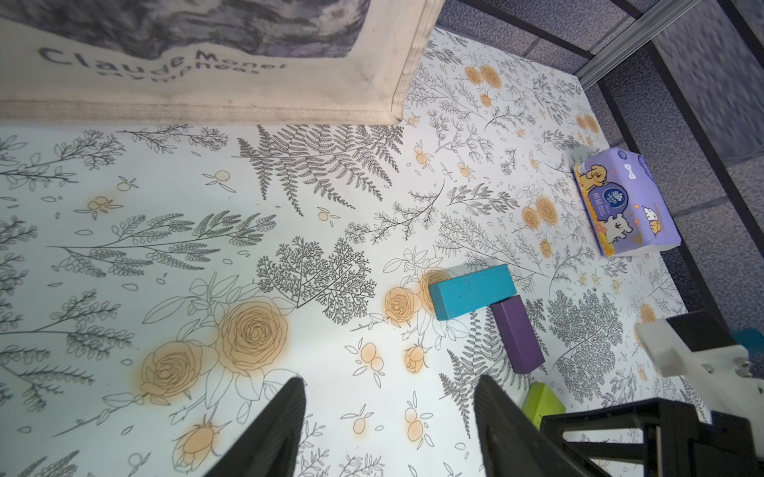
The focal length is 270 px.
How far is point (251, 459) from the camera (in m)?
0.062
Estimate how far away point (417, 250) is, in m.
0.241
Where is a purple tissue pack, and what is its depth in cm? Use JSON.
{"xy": [632, 222], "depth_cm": 34.5}
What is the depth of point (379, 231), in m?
0.229
